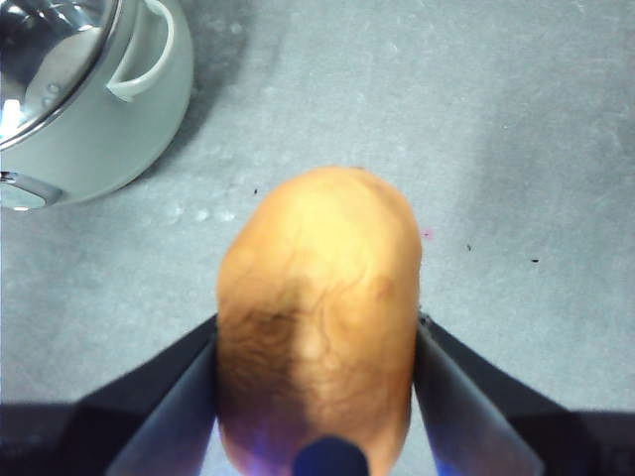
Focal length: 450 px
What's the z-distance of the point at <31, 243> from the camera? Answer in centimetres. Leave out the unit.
43.5
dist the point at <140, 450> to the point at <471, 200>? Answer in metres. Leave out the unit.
0.356
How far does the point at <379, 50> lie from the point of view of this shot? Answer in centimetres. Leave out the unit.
42.2
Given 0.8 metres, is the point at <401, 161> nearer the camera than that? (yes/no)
Yes.
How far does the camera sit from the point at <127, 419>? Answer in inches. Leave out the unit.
2.8
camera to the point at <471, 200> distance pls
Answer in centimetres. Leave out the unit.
38.8
